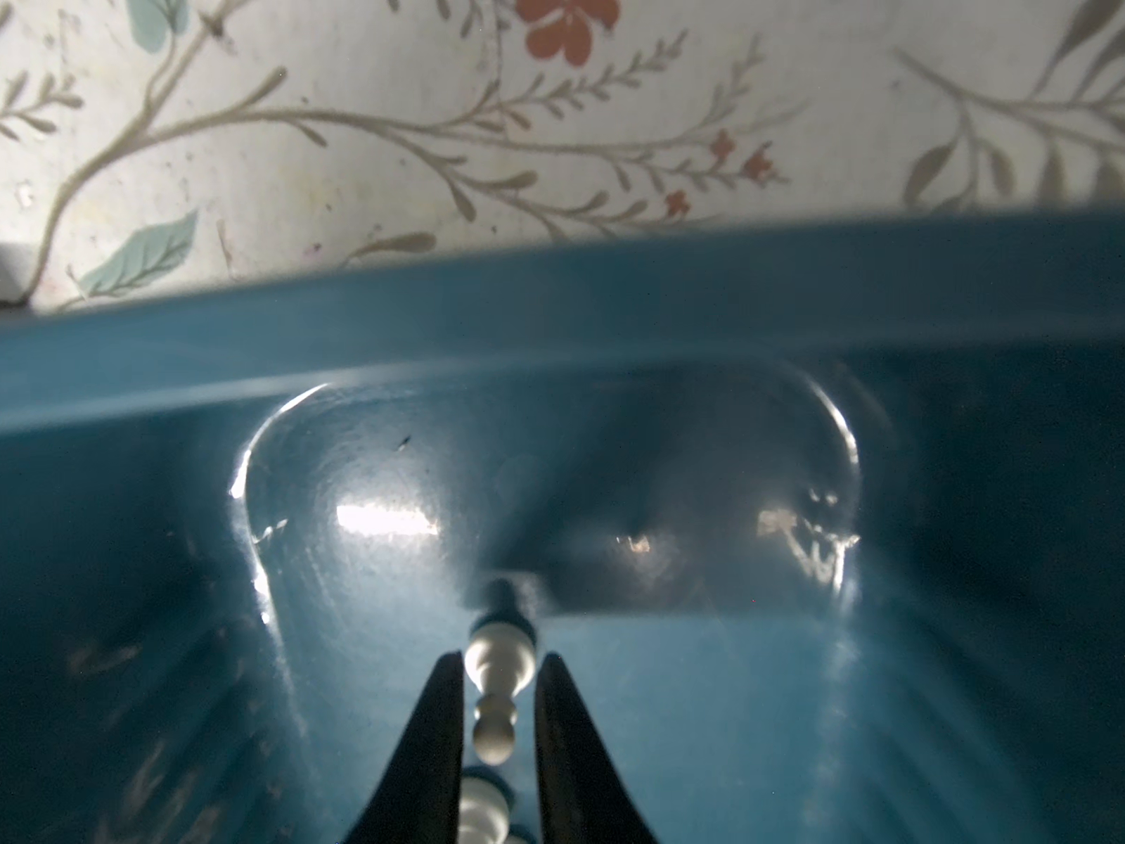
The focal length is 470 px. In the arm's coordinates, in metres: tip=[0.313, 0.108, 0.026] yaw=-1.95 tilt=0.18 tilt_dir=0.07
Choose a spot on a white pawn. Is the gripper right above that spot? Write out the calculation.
White pawn: at (499, 657)
Going straight down, the gripper lands at: (496, 681)
Error right in the image: about 0.000 m
Error up in the image: about -0.001 m
Image right, in the arm's axes = (cos(yaw), sin(yaw)) = (cos(-1.95), sin(-1.95)) = (-0.370, -0.929)
Image up, in the arm's axes = (-sin(yaw), cos(yaw)) = (0.929, -0.370)
Move = error right * image right + error up * image up = 0.000 * (-0.370, -0.929) + (-0.001) * (0.929, -0.370) = (-0.001, 0.000) m
Target = tip + move = (0.313, 0.108) + (-0.001, 0.000) = (0.312, 0.108) m
Distance to move = sqrt((-0.001)^2 + 0.000^2) = 0.001 m
Lined up (within 0.02 m)? 0.001 < 0.02, so yes
